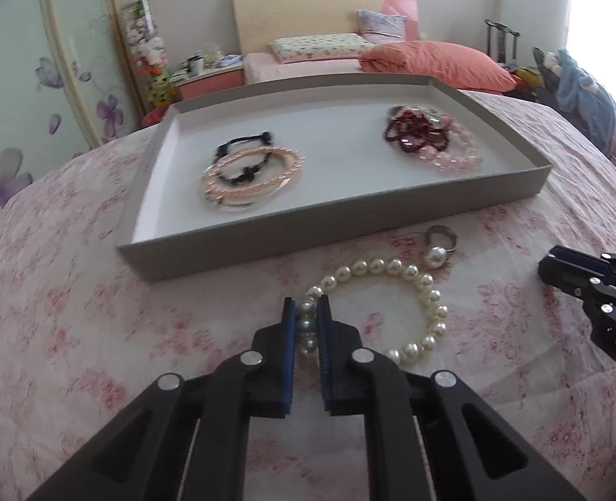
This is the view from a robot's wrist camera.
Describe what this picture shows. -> A black gripper reaches toward a string of pearl-like beads on a floral cloth, in front of a shallow tray with more bracelets, with a bedroom behind.
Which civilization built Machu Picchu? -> The Inca
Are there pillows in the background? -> Yes, there are pillows in the background.
Please report the distance between the lens and the point at column 99, row 220. Answer in a sentence. -> The range from the camera to the point at column 99, row 220 is 0.181 meters.
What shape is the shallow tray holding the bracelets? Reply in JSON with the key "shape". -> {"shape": "rectangle"}
Depth reading at the grey tray near column 351, row 222? Answer in a sentence. -> The distance between the lens and the grey tray near column 351, row 222 is 0.141 meters.
